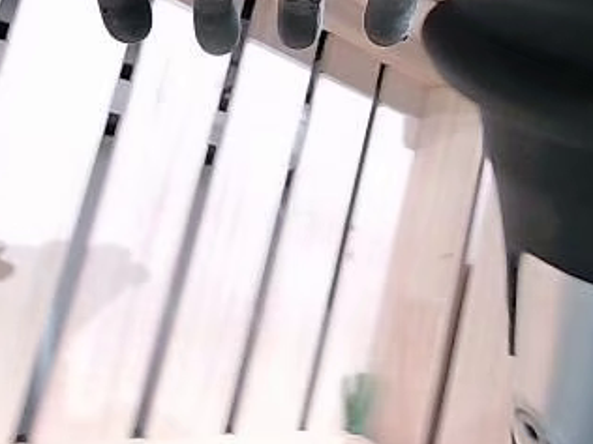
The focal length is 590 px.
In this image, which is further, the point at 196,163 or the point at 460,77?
the point at 196,163

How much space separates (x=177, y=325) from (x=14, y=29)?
22.3 cm

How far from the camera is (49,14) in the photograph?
325 millimetres

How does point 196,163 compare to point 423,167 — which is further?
point 423,167

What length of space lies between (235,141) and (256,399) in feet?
0.68

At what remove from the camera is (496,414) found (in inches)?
18.18

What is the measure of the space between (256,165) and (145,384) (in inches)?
6.80

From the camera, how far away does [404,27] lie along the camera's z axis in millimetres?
170

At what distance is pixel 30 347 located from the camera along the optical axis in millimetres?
354

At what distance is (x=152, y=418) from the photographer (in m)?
0.42

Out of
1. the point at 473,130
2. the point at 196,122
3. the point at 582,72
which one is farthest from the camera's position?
the point at 473,130

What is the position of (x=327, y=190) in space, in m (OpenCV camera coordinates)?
(0.026, -0.027, 0.492)

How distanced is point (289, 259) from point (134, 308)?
136 mm

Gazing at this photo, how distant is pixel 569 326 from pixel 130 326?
349mm

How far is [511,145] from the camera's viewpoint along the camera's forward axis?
75mm

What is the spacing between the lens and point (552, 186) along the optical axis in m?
0.07

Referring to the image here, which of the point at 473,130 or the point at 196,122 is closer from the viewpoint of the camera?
the point at 196,122

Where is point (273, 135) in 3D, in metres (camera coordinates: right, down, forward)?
(-0.018, -0.066, 0.444)

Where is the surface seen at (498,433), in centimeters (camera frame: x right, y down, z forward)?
(14.6, 15.3, 45.8)

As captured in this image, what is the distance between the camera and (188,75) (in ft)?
1.28

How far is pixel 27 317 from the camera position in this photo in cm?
35.0

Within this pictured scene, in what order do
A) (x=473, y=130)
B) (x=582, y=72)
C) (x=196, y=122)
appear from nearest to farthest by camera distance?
(x=582, y=72)
(x=196, y=122)
(x=473, y=130)

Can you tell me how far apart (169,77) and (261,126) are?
8.4cm
